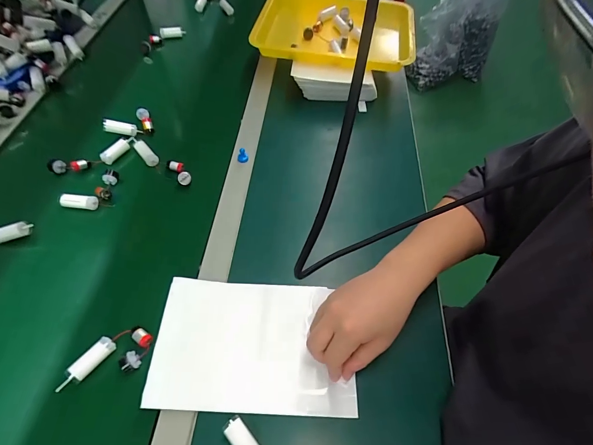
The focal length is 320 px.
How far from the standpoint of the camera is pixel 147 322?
51.5cm

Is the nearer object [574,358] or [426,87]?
[574,358]

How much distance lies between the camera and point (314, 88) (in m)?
0.628

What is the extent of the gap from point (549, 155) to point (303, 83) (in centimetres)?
43.1

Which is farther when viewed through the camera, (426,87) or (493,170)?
(426,87)

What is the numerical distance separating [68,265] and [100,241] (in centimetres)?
5.8

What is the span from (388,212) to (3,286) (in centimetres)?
66.9

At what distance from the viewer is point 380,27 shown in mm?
739

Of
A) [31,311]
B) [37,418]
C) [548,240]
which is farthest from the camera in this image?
[31,311]

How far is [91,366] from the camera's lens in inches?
14.42

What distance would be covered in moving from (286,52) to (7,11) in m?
0.562

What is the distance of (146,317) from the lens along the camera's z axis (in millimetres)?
515

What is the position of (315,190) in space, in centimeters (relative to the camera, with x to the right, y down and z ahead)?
(3.9, -6.5, 63.4)

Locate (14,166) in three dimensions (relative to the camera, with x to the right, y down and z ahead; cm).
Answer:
(-53.7, -10.6, 60.5)

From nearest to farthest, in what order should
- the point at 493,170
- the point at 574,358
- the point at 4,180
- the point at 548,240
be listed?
the point at 574,358
the point at 548,240
the point at 493,170
the point at 4,180

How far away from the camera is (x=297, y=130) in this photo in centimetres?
61.9

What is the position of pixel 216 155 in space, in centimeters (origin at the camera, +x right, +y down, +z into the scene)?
(-40.7, -34.3, 161.9)

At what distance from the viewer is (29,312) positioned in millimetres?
463

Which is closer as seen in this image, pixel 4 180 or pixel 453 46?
pixel 4 180

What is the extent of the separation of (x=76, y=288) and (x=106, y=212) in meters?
0.123

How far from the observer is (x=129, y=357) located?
0.374 m

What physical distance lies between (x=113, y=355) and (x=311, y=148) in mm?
452

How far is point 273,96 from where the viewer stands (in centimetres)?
61.5
